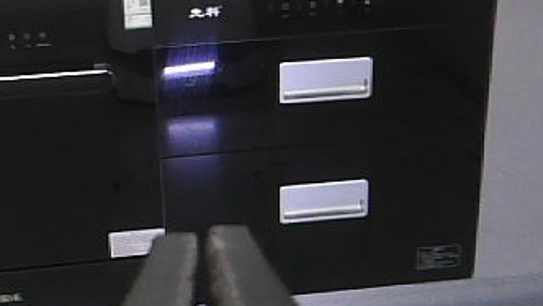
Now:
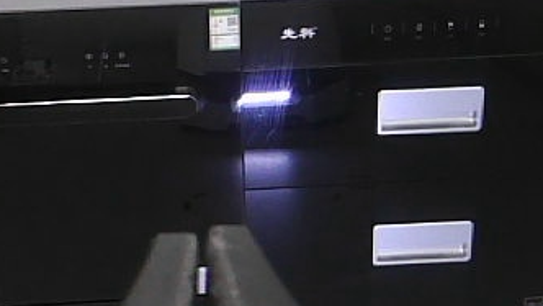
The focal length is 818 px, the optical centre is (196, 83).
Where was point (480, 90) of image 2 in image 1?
[368, 61]
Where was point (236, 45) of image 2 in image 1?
[148, 23]
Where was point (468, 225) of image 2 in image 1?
[364, 183]
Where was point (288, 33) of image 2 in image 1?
[196, 12]
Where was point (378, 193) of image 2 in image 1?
[282, 157]
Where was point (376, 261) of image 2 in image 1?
[283, 219]
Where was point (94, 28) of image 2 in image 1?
[15, 10]
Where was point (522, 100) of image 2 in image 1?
[406, 68]
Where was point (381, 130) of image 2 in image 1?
[283, 99]
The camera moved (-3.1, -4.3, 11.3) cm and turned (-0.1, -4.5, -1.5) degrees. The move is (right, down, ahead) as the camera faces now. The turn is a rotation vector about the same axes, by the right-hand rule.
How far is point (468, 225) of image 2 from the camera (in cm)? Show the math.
Same point in image 1: (364, 183)
Lens distortion: small
With the camera's turn undone = (364, 183) rotated by (0.1, 4.5, 1.5) degrees = (429, 189)
Shift in x = 429 - 468 = -39 px
Pixels from centre = 429 - 196 = 233 px
Depth = (focal length * move right - pixels from centre * move ahead) / shift = (818 * (-3.1) - 233 * 11.3) / (-39) = (-2535.8 - 2632.9) / (-39) = -5168.7 / (-39) = 132.5 cm
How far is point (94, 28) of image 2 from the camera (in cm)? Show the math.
Same point in image 1: (15, 10)
Lens distortion: small
With the camera's turn undone = (15, 10) rotated by (0.1, 4.5, 1.5) degrees = (83, 6)
Shift in y = 6 - 28 = -22 px
Pixels from centre = 6 - 83 = -77 px
Depth = (focal length * move down - pixels from centre * move ahead) / shift = (818 * (-4.3) - (-77) * 11.3) / (-22) = (-3517.4 - (-870.1)) / (-22) = -2647.3 / (-22) = 120.3 cm
